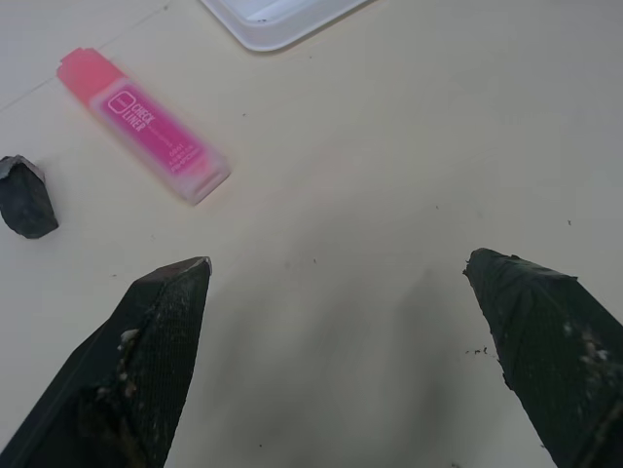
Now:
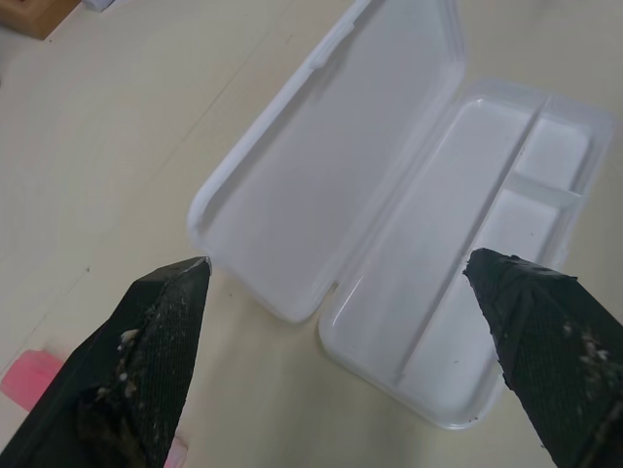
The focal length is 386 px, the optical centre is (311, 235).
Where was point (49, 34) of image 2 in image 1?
out of view
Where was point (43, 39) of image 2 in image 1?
out of view
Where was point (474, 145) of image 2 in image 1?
out of view
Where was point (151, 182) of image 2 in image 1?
out of view
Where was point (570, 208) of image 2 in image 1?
out of view
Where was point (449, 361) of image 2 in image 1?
[546, 162]
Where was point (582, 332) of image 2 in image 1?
on the gripper
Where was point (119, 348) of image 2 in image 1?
on the gripper
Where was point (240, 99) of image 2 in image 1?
out of view
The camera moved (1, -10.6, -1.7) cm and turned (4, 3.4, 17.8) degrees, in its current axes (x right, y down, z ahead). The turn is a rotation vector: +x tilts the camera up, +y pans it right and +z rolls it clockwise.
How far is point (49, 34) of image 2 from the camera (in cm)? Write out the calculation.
Same point in image 1: out of view, so can't triangulate
Depth ≈ 39.3 cm
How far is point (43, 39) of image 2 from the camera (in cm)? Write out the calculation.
Same point in image 1: out of view, so can't triangulate
Depth ≈ 38.9 cm
